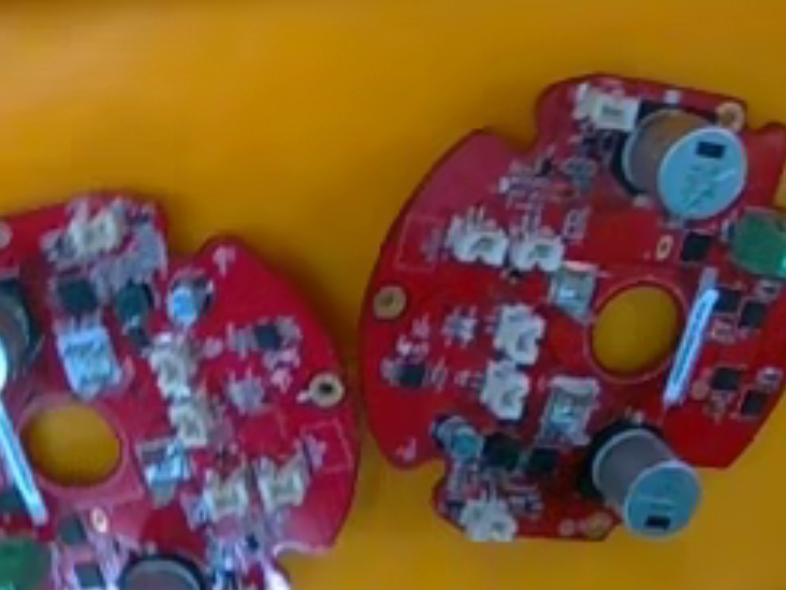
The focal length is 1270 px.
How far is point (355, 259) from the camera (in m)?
0.238
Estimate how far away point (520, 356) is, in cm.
22.8
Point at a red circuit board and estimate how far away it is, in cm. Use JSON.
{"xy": [239, 433], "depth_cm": 23.7}
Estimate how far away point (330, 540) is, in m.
0.242
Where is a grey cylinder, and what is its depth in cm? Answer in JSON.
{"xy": [684, 166], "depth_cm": 21.0}
